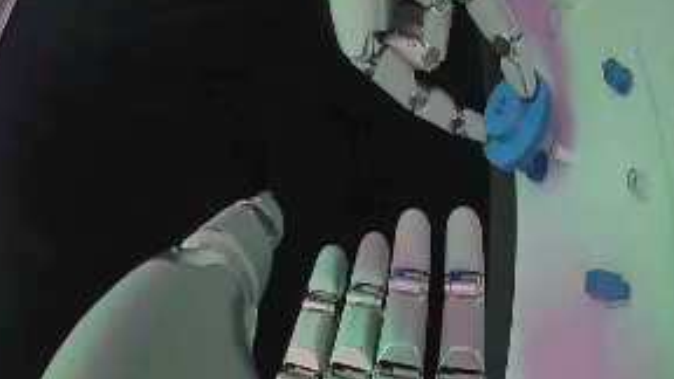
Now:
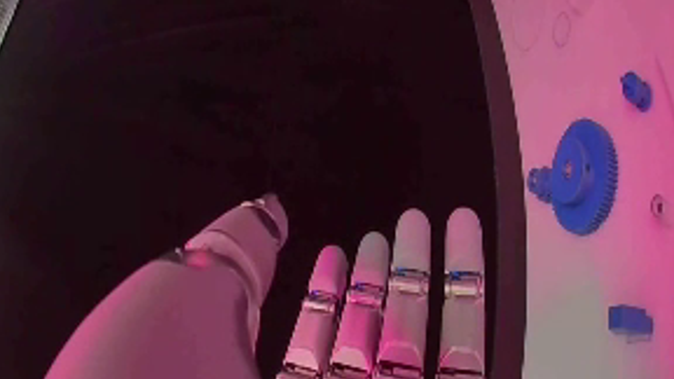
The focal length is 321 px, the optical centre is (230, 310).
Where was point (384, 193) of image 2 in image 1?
[385, 175]
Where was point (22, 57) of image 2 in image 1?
[28, 34]
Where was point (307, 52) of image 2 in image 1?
[313, 36]
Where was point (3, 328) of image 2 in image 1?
[8, 301]
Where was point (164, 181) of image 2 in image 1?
[170, 157]
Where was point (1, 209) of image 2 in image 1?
[6, 184]
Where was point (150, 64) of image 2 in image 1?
[158, 43]
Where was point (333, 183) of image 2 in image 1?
[335, 164]
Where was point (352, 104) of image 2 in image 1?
[355, 88]
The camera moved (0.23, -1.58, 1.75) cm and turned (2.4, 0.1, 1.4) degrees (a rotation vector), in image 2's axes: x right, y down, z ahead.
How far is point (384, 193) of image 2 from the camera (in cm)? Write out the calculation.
In image 1: (385, 175)
Lens distortion: too large to triangulate
Depth ≈ 59.1 cm
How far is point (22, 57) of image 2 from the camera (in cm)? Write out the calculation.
In image 1: (28, 34)
Lens distortion: too large to triangulate
Depth ≈ 103.0 cm
